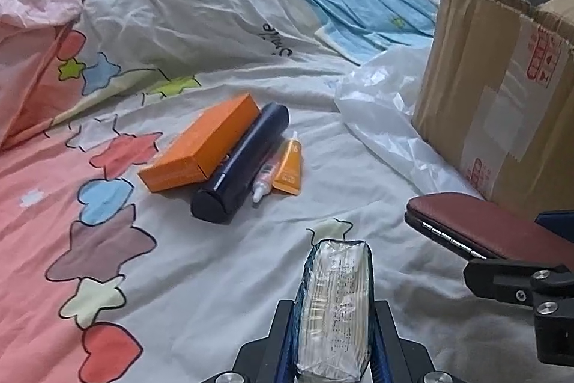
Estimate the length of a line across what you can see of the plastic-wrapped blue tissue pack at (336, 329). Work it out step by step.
Real size ≈ 1.9 cm
Edges: (297, 328), (369, 331)
Size in pixels = √((369 - 297)² + (331 - 328)²) = 72 px
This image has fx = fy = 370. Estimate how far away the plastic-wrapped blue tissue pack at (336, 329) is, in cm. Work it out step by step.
Distance = focal length × real size / size in pixels = 370 × 1.9 / 72 = 9.8 cm
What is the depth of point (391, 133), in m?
0.356
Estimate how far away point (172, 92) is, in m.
0.408
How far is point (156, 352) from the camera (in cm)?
20.0
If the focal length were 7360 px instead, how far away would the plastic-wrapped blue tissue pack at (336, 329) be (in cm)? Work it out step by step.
Distance = focal length × real size / size in pixels = 7360 × 1.9 / 72 = 194.2 cm
